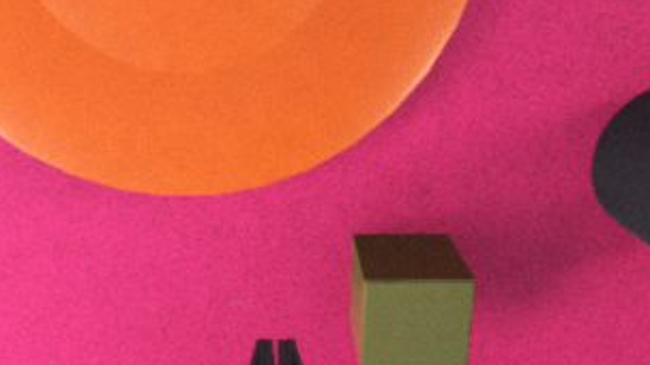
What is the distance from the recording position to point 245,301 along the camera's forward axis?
29.2 centimetres

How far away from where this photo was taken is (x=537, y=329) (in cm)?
30.8

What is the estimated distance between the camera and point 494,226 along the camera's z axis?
28.7cm

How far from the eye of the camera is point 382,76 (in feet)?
0.799

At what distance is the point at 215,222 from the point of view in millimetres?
276

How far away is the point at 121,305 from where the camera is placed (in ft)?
0.948

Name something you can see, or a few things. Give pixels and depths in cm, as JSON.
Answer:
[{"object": "cube", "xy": [410, 303], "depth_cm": 24.4}]
